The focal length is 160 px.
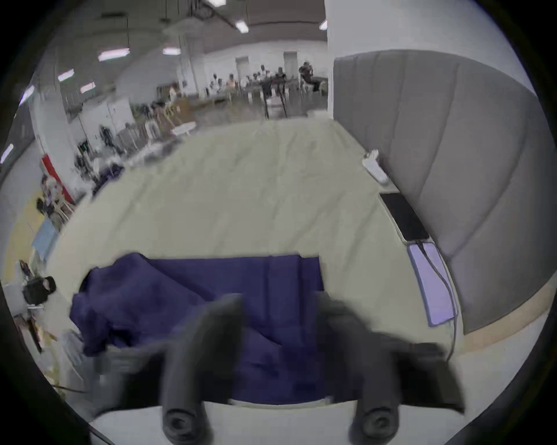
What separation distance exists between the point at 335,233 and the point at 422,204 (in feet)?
0.74

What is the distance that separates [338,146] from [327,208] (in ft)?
1.20

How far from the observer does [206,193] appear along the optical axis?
0.44 meters

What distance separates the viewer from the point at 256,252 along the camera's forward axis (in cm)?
29.8

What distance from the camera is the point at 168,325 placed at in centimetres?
20.8

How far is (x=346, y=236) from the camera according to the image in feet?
0.98

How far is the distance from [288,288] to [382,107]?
20.67 inches

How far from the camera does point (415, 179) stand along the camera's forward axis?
0.29m

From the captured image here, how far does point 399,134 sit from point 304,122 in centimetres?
65.8

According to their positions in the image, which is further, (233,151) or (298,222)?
(233,151)

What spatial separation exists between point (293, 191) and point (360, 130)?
40.3 cm

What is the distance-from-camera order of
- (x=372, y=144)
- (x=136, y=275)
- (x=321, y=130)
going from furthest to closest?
(x=321, y=130) → (x=372, y=144) → (x=136, y=275)

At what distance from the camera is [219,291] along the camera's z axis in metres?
0.24

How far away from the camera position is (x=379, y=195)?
0.36m

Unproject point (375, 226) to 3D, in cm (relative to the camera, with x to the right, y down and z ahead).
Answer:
(20.1, 0.6, 30.5)

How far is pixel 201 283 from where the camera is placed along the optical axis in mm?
259

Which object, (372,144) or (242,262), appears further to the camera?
(372,144)

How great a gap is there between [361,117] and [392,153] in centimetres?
22.8

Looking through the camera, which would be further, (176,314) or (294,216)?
(294,216)

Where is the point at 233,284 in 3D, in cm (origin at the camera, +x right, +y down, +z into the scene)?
(-7.3, 10.1, 25.2)

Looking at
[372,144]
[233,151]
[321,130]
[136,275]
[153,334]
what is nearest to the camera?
[153,334]

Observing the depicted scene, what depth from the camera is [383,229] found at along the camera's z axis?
296 millimetres

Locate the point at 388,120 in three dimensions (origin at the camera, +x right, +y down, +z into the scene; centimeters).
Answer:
(30.3, -28.2, 33.0)
